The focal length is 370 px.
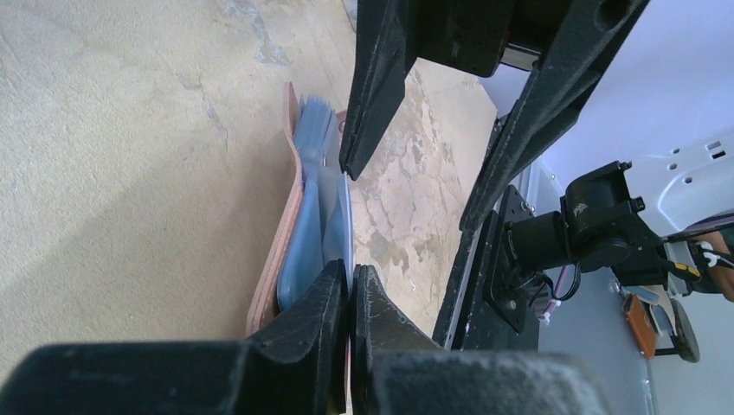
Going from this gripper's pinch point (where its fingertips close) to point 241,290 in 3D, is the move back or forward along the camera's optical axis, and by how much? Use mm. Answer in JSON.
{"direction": "forward", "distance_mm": 56}

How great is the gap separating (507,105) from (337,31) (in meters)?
0.39

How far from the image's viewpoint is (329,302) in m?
0.10

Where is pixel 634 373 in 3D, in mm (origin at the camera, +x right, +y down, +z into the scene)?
(482, 301, 678)

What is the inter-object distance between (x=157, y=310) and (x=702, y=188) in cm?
39.7

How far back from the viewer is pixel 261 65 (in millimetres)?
267

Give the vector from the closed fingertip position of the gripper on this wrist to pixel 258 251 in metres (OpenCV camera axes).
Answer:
(-0.059, 0.000, 0.071)

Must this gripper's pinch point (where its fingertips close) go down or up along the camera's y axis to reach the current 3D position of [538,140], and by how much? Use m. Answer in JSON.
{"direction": "up", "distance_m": 0.053}

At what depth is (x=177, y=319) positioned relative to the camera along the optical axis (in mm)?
177

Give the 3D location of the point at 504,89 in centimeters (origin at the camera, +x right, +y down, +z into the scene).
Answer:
(22.1, -20.4, 62.3)

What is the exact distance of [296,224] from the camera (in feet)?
0.42

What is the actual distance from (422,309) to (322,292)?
222 millimetres

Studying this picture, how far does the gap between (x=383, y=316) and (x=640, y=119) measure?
66.4cm

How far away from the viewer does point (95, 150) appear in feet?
0.57

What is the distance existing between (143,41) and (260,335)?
0.683ft

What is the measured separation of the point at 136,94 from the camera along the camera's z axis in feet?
0.64

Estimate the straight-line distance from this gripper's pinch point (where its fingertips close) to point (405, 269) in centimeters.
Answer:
17.0

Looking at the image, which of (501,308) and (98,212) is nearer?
(98,212)

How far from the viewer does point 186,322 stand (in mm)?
179

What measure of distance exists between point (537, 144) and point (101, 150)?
19.9 centimetres

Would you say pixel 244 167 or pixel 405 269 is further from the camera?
pixel 405 269

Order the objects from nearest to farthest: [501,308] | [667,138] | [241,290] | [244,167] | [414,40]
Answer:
[414,40]
[241,290]
[244,167]
[501,308]
[667,138]

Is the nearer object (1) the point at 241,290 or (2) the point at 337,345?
(2) the point at 337,345

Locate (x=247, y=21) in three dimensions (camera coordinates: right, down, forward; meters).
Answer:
(-0.091, -0.139, 0.270)

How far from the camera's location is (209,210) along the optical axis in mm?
205

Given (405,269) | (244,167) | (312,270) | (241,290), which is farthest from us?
(405,269)

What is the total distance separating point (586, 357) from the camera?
52.6 cm
